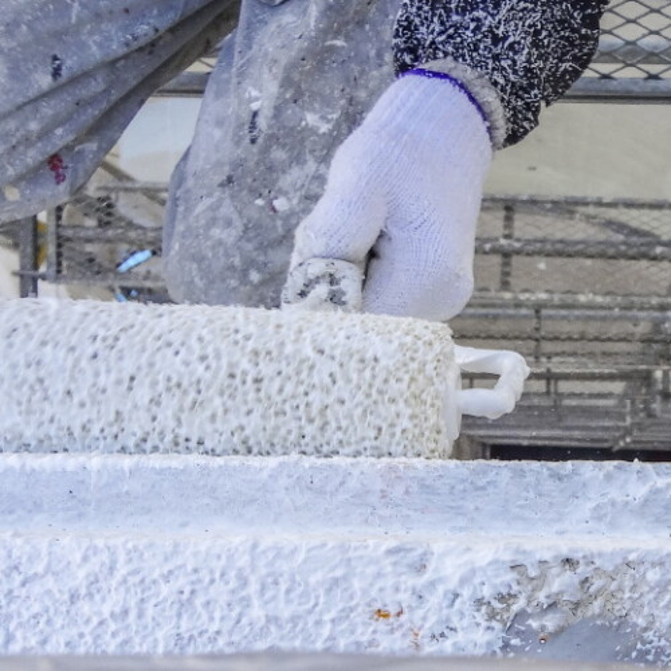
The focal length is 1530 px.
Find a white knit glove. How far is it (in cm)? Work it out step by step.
Position in the image: (399, 210)
Edge pixels: (350, 309), (455, 86)
Apparent size = √((455 − 350)² + (309 − 86)²) = 246 px
True size ≈ 14.1 cm
Distance from the camera = focal length × true size ÷ apparent size = 1530 × 14.1 ÷ 246 = 87.7 cm
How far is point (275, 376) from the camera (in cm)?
67.5
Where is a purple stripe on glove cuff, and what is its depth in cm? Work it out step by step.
Position in the image: (454, 83)
Edge pixels: (414, 67), (489, 121)
Apparent size = √((489 − 414)² + (121 − 67)²) = 92 px
True size ≈ 5.3 cm
Distance from the camera = focal length × true size ÷ apparent size = 1530 × 5.3 ÷ 92 = 88.1 cm
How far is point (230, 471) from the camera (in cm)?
59.8
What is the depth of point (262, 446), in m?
0.671
